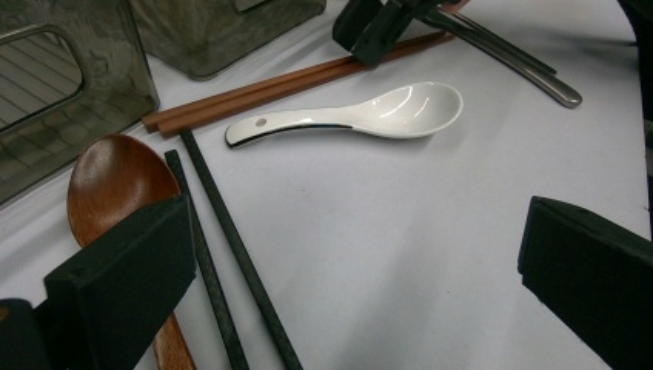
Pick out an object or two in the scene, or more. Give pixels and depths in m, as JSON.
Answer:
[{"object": "brown wooden spoon", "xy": [116, 181], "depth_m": 0.142}]

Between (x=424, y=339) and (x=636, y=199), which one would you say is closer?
(x=424, y=339)

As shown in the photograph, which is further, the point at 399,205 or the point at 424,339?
the point at 399,205

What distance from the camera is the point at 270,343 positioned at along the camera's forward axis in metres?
0.12

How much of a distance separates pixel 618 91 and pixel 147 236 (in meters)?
0.35

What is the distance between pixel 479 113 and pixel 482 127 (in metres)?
0.01

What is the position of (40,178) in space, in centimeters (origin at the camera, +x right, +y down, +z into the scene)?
(-13.0, -0.3, 15.1)

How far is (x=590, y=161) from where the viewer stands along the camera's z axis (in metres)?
0.21

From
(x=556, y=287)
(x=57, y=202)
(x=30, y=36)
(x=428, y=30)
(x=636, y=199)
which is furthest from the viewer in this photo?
(x=428, y=30)

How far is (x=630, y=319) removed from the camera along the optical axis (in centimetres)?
6.0

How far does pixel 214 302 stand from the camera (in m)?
0.13

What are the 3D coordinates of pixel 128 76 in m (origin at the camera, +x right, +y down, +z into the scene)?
(-0.097, -0.053, 0.163)

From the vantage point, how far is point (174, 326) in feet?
0.38

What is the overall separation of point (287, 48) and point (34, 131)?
0.16 meters

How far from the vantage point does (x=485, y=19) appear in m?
0.32

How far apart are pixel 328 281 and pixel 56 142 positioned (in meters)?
0.14

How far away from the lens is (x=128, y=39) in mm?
154

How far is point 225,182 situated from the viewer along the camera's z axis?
166 mm
